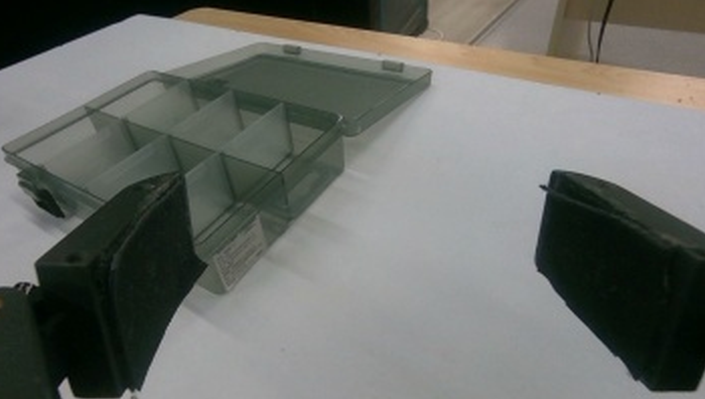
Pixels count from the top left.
What distance separates the point at (x=7, y=87) from the camera?
=> About 18.3 inches.
depth of the point at (x=234, y=154)
=> 10.7 inches from the camera.
Can you tell how far the point at (x=472, y=150) is from the camera?
=> Somewhere near 12.5 inches.
Find the depth of the point at (x=510, y=377).
=> It's about 7.4 inches away.
Depth of the point at (x=55, y=234) from the viewer?
=> That's 10.8 inches.
depth from camera for the point at (x=603, y=97)
=> About 14.1 inches from the camera.
does the point at (x=107, y=111) exceed 30 inches in distance from the camera
(Y/N)
=> N
Could you work out the distance between the point at (x=472, y=150) and the point at (x=603, y=97)?
=> About 5.1 inches apart.
